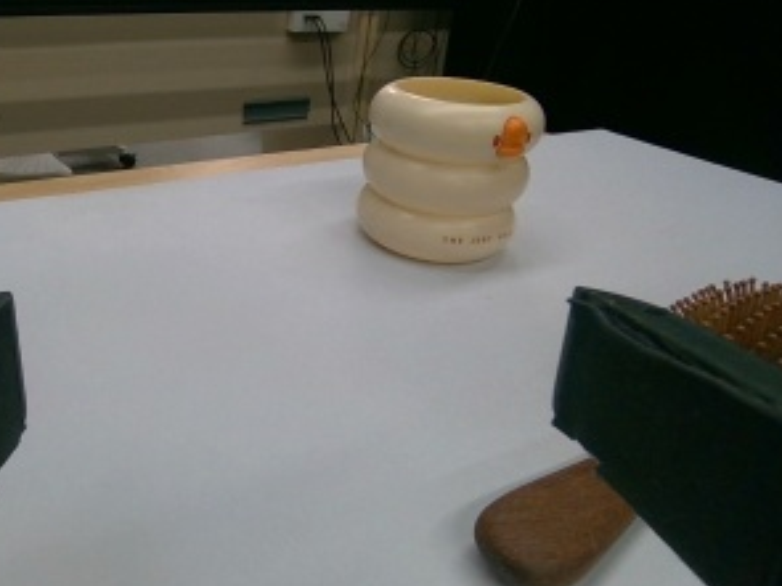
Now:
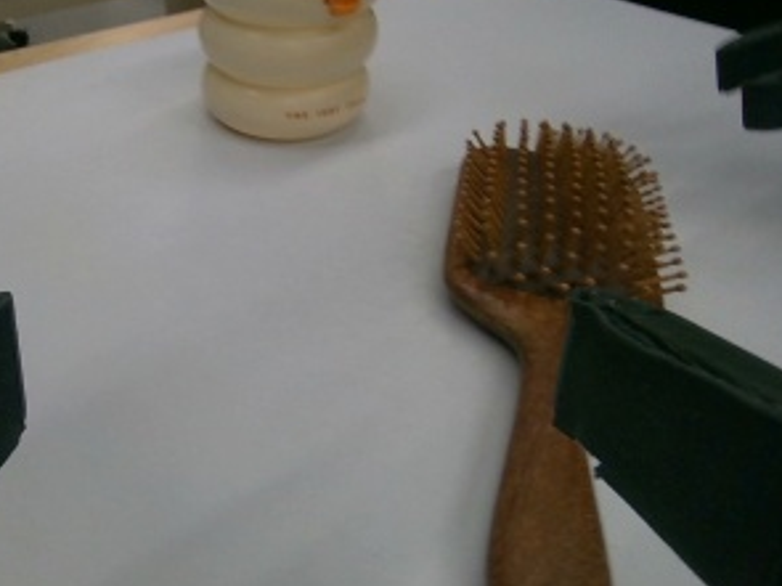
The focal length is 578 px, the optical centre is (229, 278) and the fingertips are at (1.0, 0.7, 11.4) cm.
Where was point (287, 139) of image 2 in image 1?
[437, 261]
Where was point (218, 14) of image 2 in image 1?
[387, 146]
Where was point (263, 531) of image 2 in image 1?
out of view
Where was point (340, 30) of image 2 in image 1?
[500, 170]
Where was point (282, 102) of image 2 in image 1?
[436, 227]
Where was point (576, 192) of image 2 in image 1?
out of view
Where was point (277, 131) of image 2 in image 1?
[428, 253]
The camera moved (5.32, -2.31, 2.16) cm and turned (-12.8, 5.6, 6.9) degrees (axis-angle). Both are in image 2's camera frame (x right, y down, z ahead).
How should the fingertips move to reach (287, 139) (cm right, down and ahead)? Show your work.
Same point in image 1: (437, 261)
Lens distortion: small
Corrected for the turn = (437, 261) rotated by (12.8, -5.6, -6.9) degrees = (370, 109)
Disparity in x = 370 - 287 = 83 px
Pixels from centre = 370 - 229 = 141 px
Depth = (focal length * move right - pixels from centre * move ahead) / disparity = (578 * 5.32 - 141 * 2.16) / 83 = (3074.96 - 304.56) / 83 = 2770.4 / 83 = 33.4 cm
Right of the camera = (x - centre x) * depth / focal length = (287 - 229) * 33.4 / 578 = 3.4 cm
Down from the camera = (y - centre y) * depth / focal length = (139 - 278) * 33.4 / 578 = -8.0 cm
Offset = (right, down, depth) - fingertips = (3.4, -8.0, 33.4) - (1.0, 0.7, 11.4) = (2.4, -8.7, 22.0) cm
Between the fingers? no
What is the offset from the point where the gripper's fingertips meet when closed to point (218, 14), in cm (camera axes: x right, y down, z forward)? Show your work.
Same point in image 1: (387, 146)
Lens distortion: small
Corrected for the turn = (387, 146) rotated by (12.8, -5.6, -6.9) degrees = (312, -11)
Disparity in x = 312 - 218 = 94 px
Pixels from centre = 312 - 229 = 83 px
Depth = (focal length * move right - pixels from centre * move ahead) / disparity = (578 * 5.32 - 83 * 2.16) / 94 = (3074.96 - 179.28) / 94 = 2895.68 / 94 = 30.8 cm
Right of the camera = (x - centre x) * depth / focal length = (218 - 229) * 30.8 / 578 = -0.6 cm
Down from the camera = (y - centre y) * depth / focal length = (14 - 278) * 30.8 / 578 = -14.1 cm
Offset = (right, down, depth) - fingertips = (-0.6, -14.1, 30.8) - (1.0, 0.7, 11.4) = (-1.6, -14.8, 19.4) cm
Between the fingers? no
